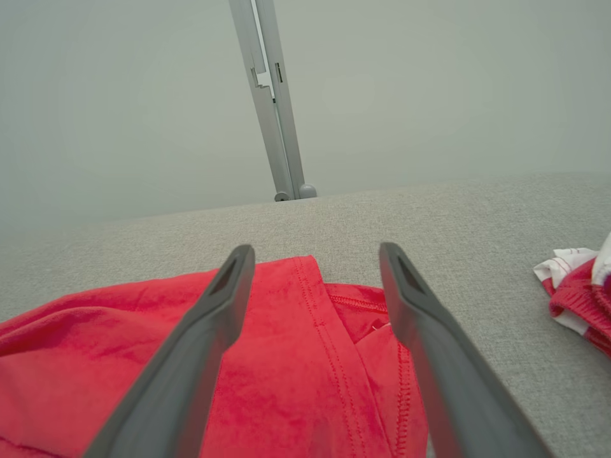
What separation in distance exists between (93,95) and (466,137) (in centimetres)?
77.0

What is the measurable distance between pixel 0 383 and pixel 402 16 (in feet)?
2.22

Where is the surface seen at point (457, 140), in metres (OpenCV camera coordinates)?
(0.312, -0.182, 0.643)

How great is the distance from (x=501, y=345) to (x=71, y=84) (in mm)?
825

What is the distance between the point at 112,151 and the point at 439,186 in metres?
0.69

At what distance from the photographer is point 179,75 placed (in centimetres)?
60.3

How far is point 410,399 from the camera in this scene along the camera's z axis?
160 mm

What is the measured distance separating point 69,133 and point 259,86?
445 mm

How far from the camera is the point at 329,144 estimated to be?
0.67 metres

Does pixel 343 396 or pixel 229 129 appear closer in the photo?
pixel 343 396

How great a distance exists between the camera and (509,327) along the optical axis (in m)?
0.21

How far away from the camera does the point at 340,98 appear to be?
2.032 ft

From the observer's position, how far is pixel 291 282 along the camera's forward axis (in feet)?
0.80

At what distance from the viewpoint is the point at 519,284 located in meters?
0.23

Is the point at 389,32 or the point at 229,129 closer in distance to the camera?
the point at 389,32

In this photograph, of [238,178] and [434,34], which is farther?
[238,178]

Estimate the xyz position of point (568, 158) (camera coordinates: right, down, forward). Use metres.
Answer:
(0.549, -0.147, 0.644)

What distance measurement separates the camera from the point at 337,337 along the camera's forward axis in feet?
0.65

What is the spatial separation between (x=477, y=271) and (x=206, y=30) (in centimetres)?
59.0

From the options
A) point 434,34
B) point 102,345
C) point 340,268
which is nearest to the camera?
point 102,345

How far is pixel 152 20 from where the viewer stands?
55.4 cm

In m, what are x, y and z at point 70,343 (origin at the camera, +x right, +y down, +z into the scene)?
(-0.149, 0.073, 0.195)

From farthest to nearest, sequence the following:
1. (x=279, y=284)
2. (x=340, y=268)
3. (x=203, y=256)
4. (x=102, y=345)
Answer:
(x=203, y=256) → (x=340, y=268) → (x=279, y=284) → (x=102, y=345)
